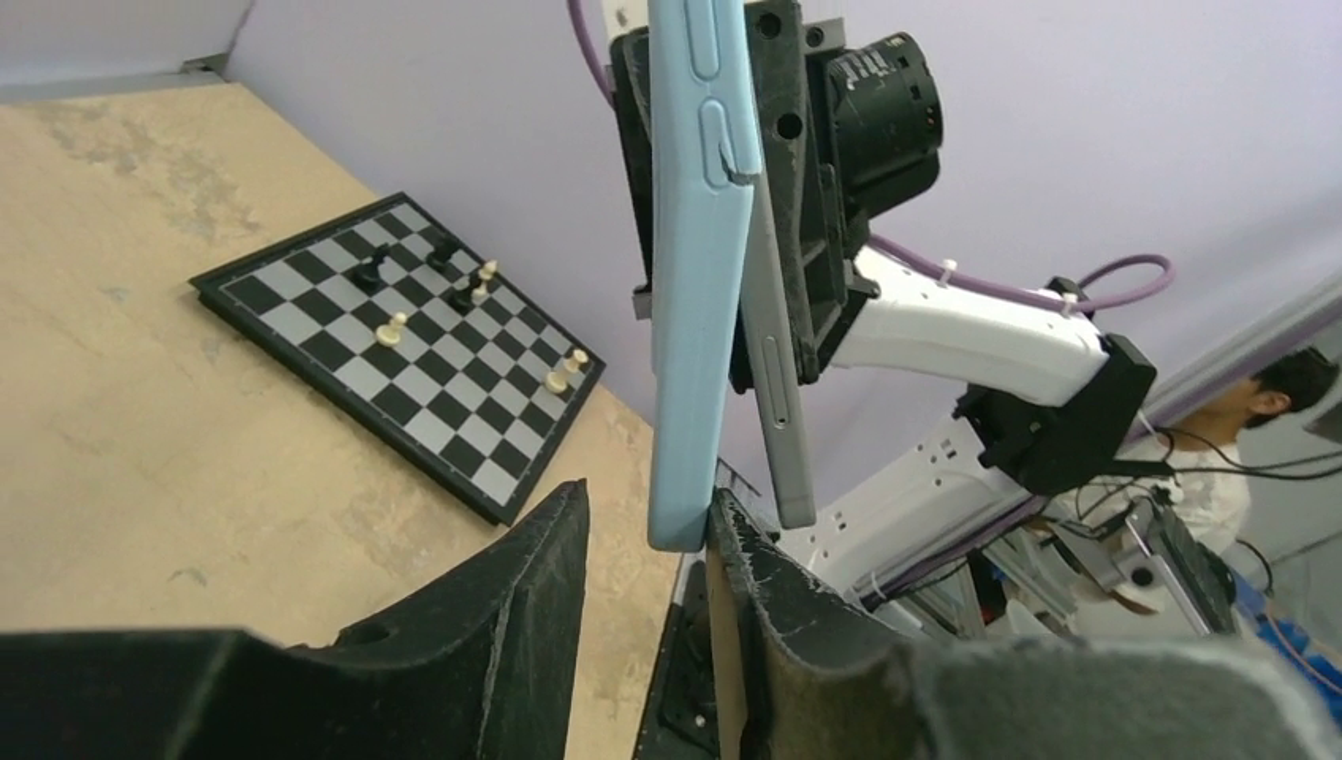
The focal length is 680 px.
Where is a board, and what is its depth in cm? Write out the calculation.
Pixel: (450, 396)
Endpoints: (290, 239), (558, 443)
Apparent size = √((558 − 290)² + (443 − 239)²) = 337 px
True size ≈ 31.2 cm
Distance from the camera = focal length × true size ÷ apparent size = 680 × 31.2 ÷ 337 = 63.0 cm
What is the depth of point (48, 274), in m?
0.469
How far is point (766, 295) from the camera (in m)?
0.160
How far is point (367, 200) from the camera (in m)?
0.773
